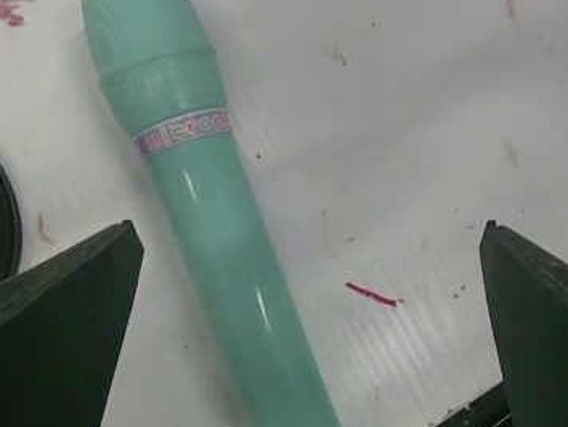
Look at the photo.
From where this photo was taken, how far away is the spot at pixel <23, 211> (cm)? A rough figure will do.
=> around 25 centimetres
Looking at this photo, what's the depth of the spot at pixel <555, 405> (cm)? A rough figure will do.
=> around 10 centimetres
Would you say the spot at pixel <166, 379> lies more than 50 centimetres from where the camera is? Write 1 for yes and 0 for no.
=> 0
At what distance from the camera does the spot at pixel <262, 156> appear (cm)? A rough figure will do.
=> around 27 centimetres
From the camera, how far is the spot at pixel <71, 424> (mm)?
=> around 119 millimetres
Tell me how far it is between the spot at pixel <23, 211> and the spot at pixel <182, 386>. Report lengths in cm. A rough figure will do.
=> around 9 centimetres
